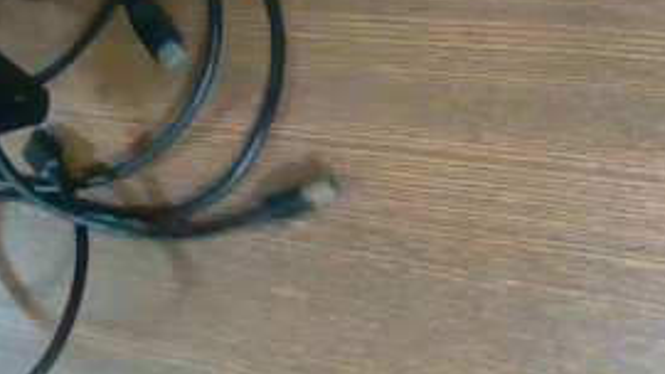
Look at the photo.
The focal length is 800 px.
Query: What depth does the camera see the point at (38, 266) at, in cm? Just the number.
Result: 37.3
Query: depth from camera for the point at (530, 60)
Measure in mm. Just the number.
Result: 319
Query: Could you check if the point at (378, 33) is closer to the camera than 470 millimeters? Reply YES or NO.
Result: YES.
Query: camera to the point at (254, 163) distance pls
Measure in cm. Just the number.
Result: 34.7
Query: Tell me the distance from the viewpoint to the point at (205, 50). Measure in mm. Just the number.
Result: 354
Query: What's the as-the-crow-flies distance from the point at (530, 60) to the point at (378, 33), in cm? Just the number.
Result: 6.2
